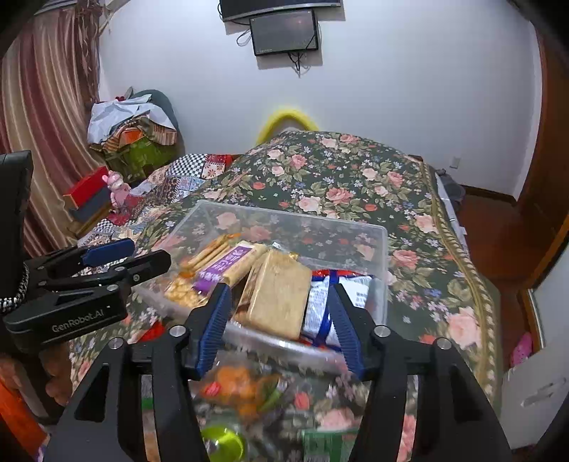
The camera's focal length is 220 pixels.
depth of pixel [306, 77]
From where the picture was taken, pixel [306, 77] is about 43.7 in away.
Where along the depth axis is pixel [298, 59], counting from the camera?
From where the picture was taken, pixel [298, 59] is about 40.3 in away.
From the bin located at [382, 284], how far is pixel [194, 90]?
A straight line from the bin located at [382, 284] to pixel [194, 90] would be 67.1 in long.
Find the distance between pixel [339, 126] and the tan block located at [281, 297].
Straight-line distance, pixel [339, 126] to the tan block located at [281, 297]: 56.0 in.
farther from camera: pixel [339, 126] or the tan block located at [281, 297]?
Comparing how far pixel [339, 126] and the tan block located at [281, 297] are from the camera, the farther is pixel [339, 126].
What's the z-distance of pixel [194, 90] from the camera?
Pixel [194, 90] lies at roughly 49.7 in from the camera.
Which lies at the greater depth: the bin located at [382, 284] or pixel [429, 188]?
Checking the bin located at [382, 284] against pixel [429, 188], the farther from the camera turns out to be pixel [429, 188].
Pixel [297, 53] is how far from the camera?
Looking through the camera, pixel [297, 53] is about 39.1 in away.
